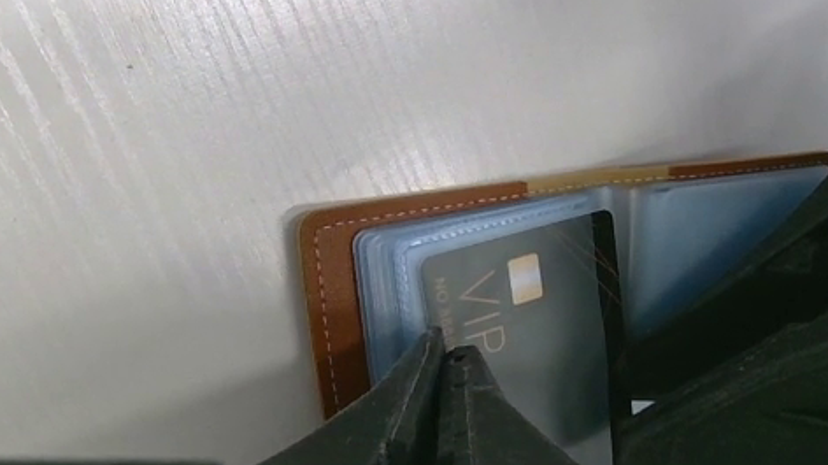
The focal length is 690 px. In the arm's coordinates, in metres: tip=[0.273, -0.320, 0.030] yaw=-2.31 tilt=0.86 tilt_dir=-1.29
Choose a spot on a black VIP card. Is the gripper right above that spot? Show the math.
Black VIP card: pixel (528, 297)
Where the gripper would land: (411, 347)
Gap right in the picture ≈ 0.027 m
Gap up in the picture ≈ 0.010 m
Picture right, in the arm's axes = (cos(yaw), sin(yaw)) = (cos(-2.31), sin(-2.31)) = (-0.674, -0.739)
Picture up, in the arm's axes = (-sin(yaw), cos(yaw)) = (0.739, -0.674)
Move = gap right × picture right + gap up × picture up = 0.027 × (-0.674, -0.739) + 0.010 × (0.739, -0.674) = (-0.011, -0.027) m
Goal = tip + move = (0.273, -0.320) + (-0.011, -0.027) = (0.262, -0.347) m
Length of the move = √((-0.011)² + (-0.027)²) = 0.029 m
Lined up (within 0.02 m)? 0.029 ≥ 0.02, so no
